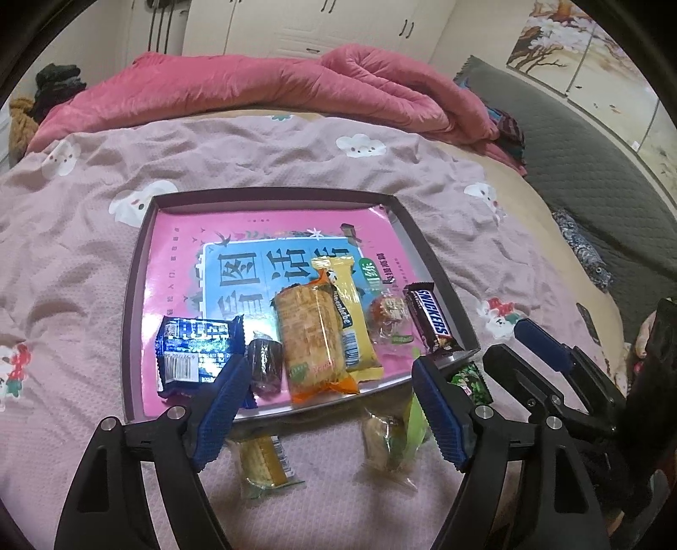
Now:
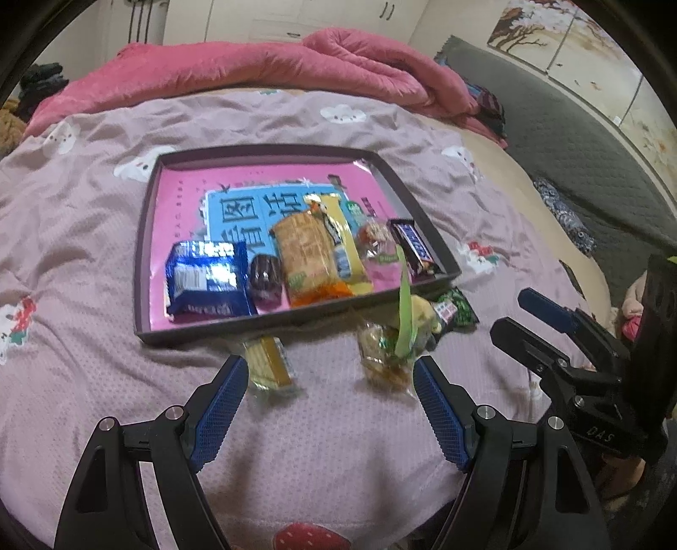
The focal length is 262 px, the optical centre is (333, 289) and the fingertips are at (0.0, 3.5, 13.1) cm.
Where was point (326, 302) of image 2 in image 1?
[329, 401]
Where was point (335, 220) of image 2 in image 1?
[346, 294]
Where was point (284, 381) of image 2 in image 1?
[280, 481]
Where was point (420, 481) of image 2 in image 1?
out of view
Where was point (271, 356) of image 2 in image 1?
[268, 455]
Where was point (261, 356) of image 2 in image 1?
[257, 456]
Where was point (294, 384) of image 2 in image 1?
[291, 481]
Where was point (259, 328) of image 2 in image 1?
[256, 421]
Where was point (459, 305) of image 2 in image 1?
[473, 387]
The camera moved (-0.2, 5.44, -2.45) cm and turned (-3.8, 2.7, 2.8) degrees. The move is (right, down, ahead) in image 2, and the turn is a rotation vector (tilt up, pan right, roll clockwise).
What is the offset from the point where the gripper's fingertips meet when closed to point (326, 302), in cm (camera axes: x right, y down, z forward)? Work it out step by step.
Match in image 1: (329, 401)
Lens distortion: too large to triangulate
Depth by eye ≈ 18.9 cm
Right of the camera = (x - centre x) * depth / focal length = (326 - 333) * 18.9 / 262 = -0.5 cm
Down from the camera = (y - centre y) * depth / focal length = (302 - 289) * 18.9 / 262 = 0.9 cm
Offset = (right, down, depth) - fingertips = (-0.5, 0.9, 18.9) - (0.0, 3.5, 13.1) = (-0.5, -2.6, 5.8) cm
Between the fingers? no
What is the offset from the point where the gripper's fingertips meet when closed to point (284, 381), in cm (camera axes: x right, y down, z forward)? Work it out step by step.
Match in image 1: (280, 481)
Lens distortion: too large to triangulate
Depth by eye ≈ 16.2 cm
Right of the camera ≈ -3.2 cm
Down from the camera ≈ 6.0 cm
Offset = (right, down, depth) - fingertips = (-3.2, 6.0, 16.2) - (0.0, 3.5, 13.1) = (-3.2, 2.5, 3.1) cm
Between the fingers? no
